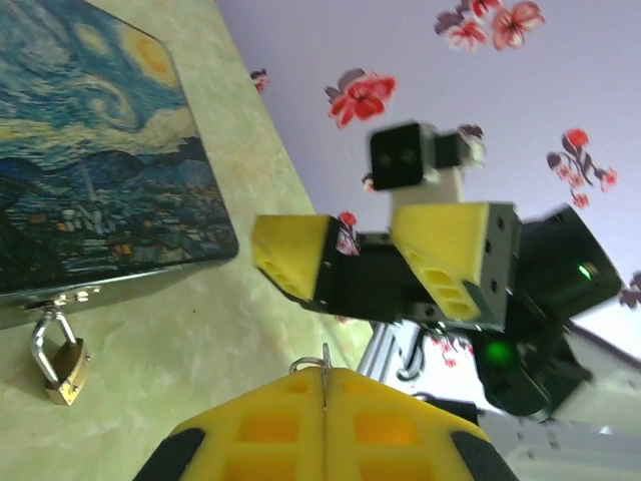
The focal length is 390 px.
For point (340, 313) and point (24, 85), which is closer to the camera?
point (24, 85)

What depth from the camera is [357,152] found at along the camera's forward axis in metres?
0.680

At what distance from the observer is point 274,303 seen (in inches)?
17.72

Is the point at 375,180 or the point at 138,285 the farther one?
the point at 375,180

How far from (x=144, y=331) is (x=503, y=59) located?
598 mm

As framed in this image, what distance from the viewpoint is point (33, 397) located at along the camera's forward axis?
0.214 metres

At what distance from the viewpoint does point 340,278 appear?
266mm

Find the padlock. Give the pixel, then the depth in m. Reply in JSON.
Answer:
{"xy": [58, 361], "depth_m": 0.213}

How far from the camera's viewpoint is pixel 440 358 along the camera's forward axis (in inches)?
28.99

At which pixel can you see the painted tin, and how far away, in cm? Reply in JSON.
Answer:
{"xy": [100, 150], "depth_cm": 20.8}

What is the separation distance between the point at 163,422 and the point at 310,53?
593mm

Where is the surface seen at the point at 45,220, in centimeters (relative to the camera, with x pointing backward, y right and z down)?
(-16.9, -11.9, -0.8)

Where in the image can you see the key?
(325, 367)

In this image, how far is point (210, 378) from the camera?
327 millimetres

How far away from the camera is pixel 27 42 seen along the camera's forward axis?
0.194 m

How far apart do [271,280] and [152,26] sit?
1.221 ft

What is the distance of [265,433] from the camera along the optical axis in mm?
72

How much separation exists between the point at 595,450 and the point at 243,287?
0.361 metres

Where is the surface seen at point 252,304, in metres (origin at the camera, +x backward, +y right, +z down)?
(-0.414, -0.071, 0.067)
